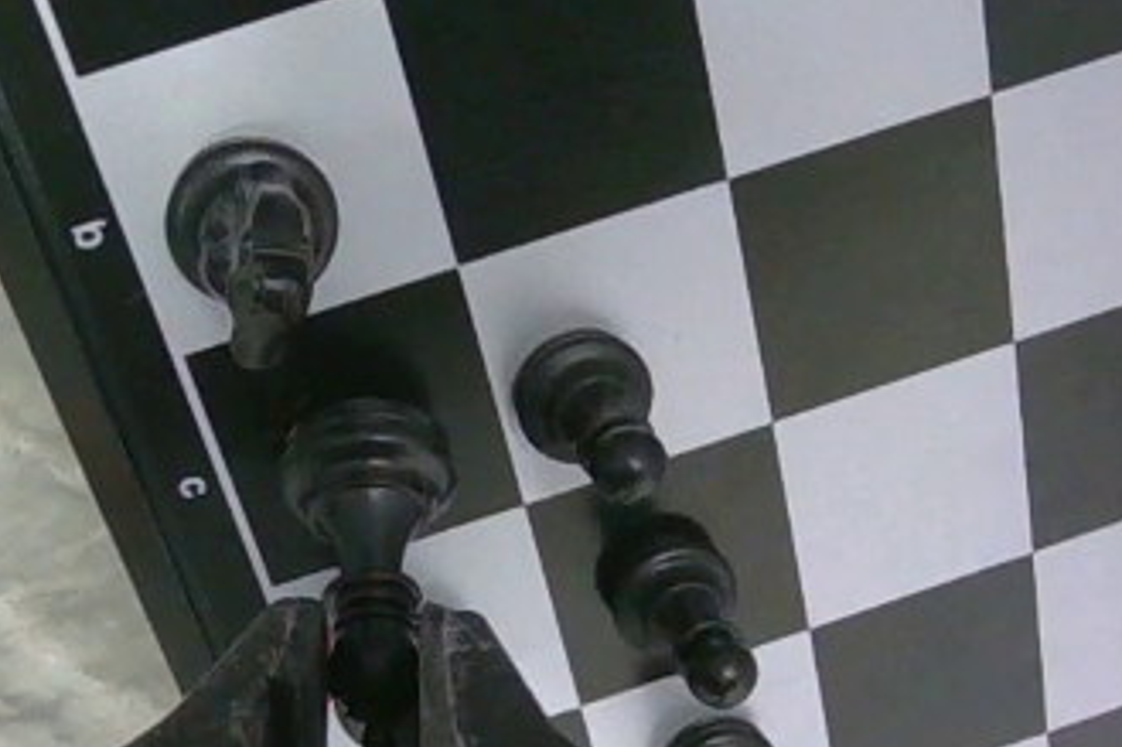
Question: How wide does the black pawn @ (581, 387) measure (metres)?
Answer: 0.014 m.

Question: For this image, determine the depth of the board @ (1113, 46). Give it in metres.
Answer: 0.166 m.

